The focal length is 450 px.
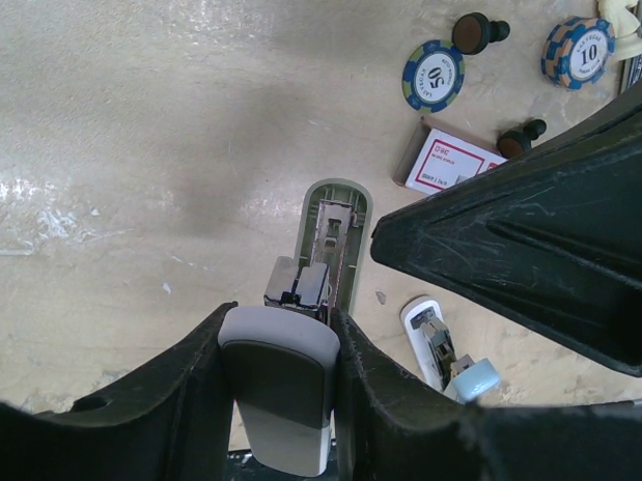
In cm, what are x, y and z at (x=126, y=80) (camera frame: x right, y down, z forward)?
(-8.8, -7.2, 19.8)

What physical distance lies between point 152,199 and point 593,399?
0.539 m

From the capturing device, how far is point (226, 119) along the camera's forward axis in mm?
222

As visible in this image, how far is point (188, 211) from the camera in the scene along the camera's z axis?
23.7 centimetres

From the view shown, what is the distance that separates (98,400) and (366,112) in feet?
0.694

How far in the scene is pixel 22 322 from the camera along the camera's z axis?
230 millimetres

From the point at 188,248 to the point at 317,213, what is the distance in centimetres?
9.8

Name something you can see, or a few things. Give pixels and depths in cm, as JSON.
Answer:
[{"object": "small red-and-white box", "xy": [443, 164], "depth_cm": 26.6}]

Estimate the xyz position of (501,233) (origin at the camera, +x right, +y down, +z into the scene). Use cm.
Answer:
(5.1, -0.2, 12.7)

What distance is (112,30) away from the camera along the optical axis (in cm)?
18.8

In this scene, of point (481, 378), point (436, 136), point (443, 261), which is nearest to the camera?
point (443, 261)

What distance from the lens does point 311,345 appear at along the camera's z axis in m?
0.106

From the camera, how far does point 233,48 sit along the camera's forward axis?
20.9 centimetres

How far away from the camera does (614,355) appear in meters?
0.120

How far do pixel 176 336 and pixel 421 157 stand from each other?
0.594 feet

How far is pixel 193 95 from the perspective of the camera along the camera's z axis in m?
0.212

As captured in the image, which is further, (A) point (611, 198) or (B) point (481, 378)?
(B) point (481, 378)

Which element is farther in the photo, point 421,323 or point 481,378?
point 421,323
